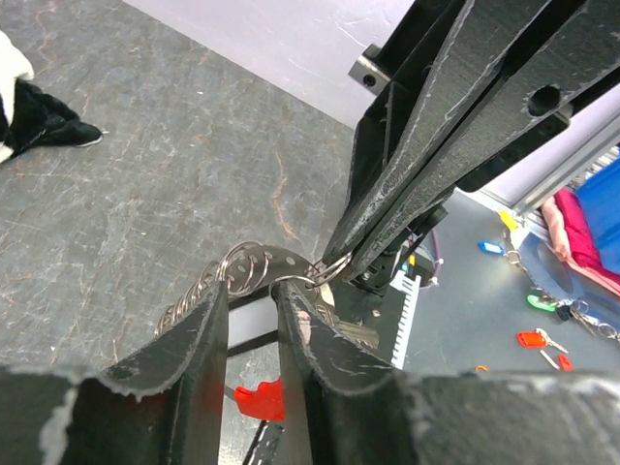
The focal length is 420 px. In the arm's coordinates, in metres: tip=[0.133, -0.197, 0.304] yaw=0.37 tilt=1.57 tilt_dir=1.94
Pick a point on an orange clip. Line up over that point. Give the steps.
Orange clip: at (260, 402)
Where the gripper would land: (239, 308)
Error right in the image ≈ 0.028 m
Error up in the image ≈ -0.013 m
Image right, in the arm's axes = (cos(yaw), sin(yaw)) = (cos(0.37), sin(0.37)) = (0.932, 0.362)
Image up, in the arm's axes = (-sin(yaw), cos(yaw)) = (-0.362, 0.932)
Move = error right * image right + error up * image up = 0.028 * (0.932, 0.362) + (-0.013) * (-0.362, 0.932) = (0.031, -0.002) m
Target = tip + move = (0.133, -0.197) + (0.031, -0.002) = (0.164, -0.199) m
Length of the move = sqrt(0.031^2 + (-0.002)^2) = 0.031 m
Lined up before the move (within 0.02 m)? 0.031 >= 0.02, so no
